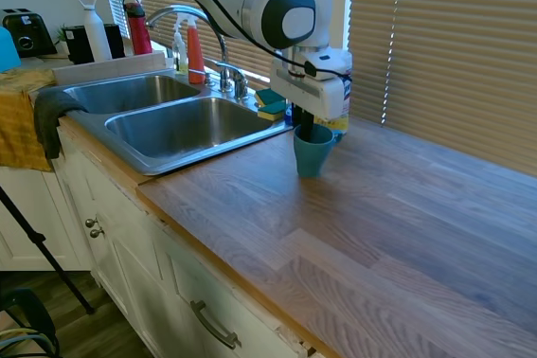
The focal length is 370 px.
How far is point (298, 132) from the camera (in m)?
0.79
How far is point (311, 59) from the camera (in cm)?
64.5
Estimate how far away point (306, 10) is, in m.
0.57
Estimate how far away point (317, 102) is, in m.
0.69
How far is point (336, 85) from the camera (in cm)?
65.6
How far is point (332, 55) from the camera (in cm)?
66.5
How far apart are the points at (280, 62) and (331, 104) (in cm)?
16.0
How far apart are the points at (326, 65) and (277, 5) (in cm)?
13.6
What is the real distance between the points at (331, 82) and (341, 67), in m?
0.03
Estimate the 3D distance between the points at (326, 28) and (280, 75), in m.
0.15
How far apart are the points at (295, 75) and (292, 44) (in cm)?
10.2
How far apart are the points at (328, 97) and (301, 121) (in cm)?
12.4
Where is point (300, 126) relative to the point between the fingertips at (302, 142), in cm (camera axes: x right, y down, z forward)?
-0.4, -2.9, -3.6
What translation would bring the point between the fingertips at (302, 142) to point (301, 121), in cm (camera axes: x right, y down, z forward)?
-0.2, -3.7, -4.5
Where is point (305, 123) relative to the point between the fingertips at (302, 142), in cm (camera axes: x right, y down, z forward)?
0.6, -3.2, -5.0
